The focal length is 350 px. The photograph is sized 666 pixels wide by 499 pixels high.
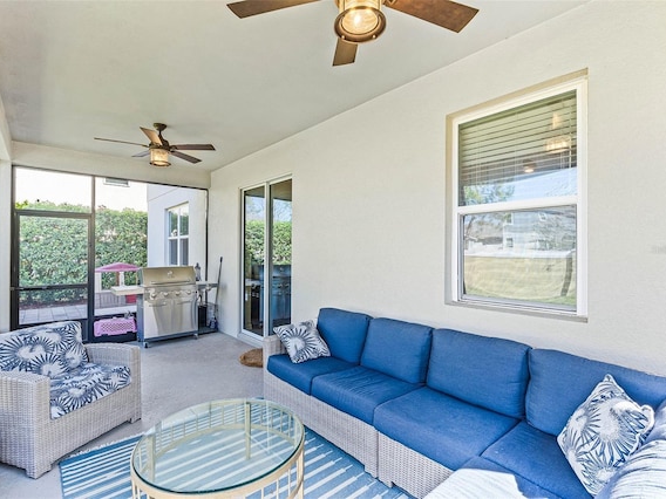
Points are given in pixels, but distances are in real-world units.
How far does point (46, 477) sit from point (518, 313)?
3.25 m

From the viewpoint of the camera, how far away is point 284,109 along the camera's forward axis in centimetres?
363

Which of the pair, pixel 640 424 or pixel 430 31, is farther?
pixel 430 31

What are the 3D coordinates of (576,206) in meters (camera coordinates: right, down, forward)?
(1.53, -0.27, 2.26)

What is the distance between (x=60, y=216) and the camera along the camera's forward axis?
485 cm

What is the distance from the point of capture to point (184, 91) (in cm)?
315

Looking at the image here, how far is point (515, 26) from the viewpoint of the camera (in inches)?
91.7

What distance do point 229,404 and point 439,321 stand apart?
171cm

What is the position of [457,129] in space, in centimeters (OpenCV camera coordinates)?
(100, -97, 285)

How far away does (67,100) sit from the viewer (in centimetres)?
330

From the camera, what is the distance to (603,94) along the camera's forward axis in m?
2.08

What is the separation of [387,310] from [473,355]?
1.03m

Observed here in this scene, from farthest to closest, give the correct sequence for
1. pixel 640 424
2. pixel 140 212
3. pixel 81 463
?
pixel 140 212, pixel 81 463, pixel 640 424

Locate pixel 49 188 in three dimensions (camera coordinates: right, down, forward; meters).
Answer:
(-4.08, -0.89, 4.80)

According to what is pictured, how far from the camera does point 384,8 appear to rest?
213 cm

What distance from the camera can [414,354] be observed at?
103 inches

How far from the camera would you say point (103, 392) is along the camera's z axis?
253 centimetres

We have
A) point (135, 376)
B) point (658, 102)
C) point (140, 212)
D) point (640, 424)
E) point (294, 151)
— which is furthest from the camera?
point (140, 212)

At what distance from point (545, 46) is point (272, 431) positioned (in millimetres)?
2967

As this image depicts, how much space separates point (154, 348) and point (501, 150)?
5.07 meters

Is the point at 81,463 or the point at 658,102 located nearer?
the point at 658,102

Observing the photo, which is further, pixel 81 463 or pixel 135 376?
pixel 135 376

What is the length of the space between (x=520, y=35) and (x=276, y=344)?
3.04 m
